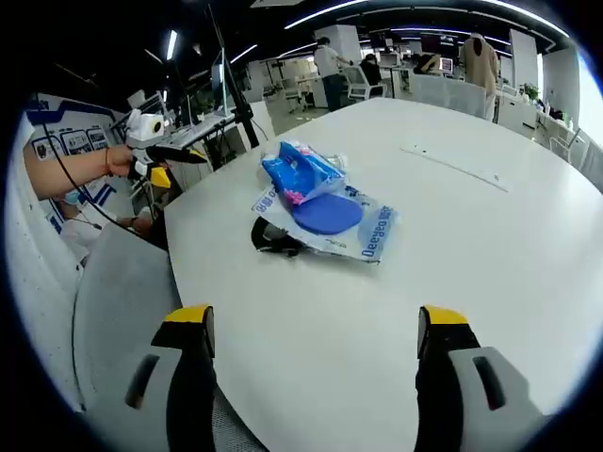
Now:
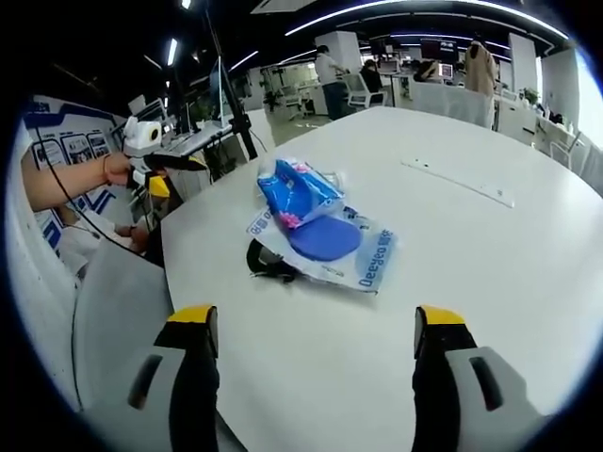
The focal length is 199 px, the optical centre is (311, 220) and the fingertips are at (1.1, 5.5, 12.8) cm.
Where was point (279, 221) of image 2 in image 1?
[283, 199]
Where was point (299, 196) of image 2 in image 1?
[302, 175]
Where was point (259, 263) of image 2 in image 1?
[263, 239]
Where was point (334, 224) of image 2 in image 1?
[337, 201]
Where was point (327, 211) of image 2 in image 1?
[329, 189]
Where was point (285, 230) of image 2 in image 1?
[290, 207]
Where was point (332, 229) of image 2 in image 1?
[334, 205]
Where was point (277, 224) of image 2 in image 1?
[282, 202]
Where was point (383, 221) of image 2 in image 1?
[383, 200]
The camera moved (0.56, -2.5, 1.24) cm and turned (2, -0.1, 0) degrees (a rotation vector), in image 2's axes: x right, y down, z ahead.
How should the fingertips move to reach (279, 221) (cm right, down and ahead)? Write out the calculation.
In image 1: (283, 199)
Lens distortion: small
Without the rotation = (283, 199) rotated by (-2, 0.1, 0) degrees = (283, 206)
Disparity in y = 206 - 221 = -15 px
Pixels from centre = 206 - 220 = -14 px
Depth = (focal length · move down - pixels from centre · move ahead) / disparity = (199 · (-2.5) - (-14) · 1.24) / (-15) = (-497.5 - (-17.36)) / (-15) = -480.14 / (-15) = 32.0 cm
Right of the camera = (x - centre x) · depth / focal length = (279 - 311) · 32.0 / 199 = -5.1 cm
Down from the camera = (y - centre y) · depth / focal length = (221 - 220) · 32.0 / 199 = 0.2 cm
From the fingertips = (right, down, depth) - fingertips = (-5.1, 0.2, 32.0) - (1.1, 5.5, 12.8) = (-6.2, -5.3, 19.2) cm
Between the fingers? no
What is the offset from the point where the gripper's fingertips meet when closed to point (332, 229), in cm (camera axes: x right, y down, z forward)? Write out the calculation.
In image 1: (334, 205)
Lens distortion: small
Without the rotation = (334, 205) rotated by (-2, 0.1, 0) degrees = (334, 212)
Disparity in y = 212 - 229 = -17 px
Pixels from centre = 212 - 220 = -8 px
Depth = (focal length · move down - pixels from centre · move ahead) / disparity = (199 · (-2.5) - (-8) · 1.24) / (-17) = (-497.5 - (-9.92)) / (-17) = -487.58 / (-17) = 28.7 cm
Right of the camera = (x - centre x) · depth / focal length = (332 - 311) · 28.7 / 199 = 3.0 cm
Down from the camera = (y - centre y) · depth / focal length = (229 - 220) · 28.7 / 199 = 1.3 cm
From the fingertips = (right, down, depth) - fingertips = (3.0, 1.3, 28.7) - (1.1, 5.5, 12.8) = (1.9, -4.2, 15.9) cm
Between the fingers? no
